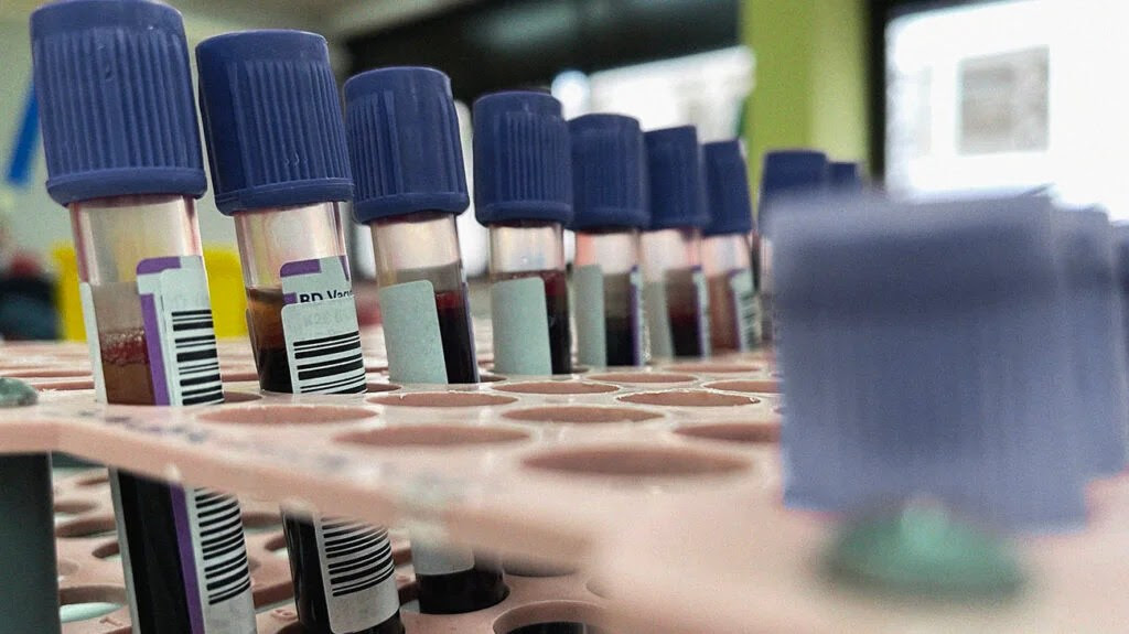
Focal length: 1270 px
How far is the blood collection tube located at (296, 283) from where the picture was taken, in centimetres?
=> Roughly 14.5 cm.
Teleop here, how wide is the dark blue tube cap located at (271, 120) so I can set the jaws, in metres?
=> Roughly 0.015 m.
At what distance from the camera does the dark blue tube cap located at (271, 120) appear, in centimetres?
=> Roughly 14.1 cm.
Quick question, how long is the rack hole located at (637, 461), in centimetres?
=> Roughly 2.0 cm.
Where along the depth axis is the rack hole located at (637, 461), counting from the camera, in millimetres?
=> Roughly 114 mm.
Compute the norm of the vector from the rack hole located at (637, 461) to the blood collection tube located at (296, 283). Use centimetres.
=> Roughly 5.1 cm.
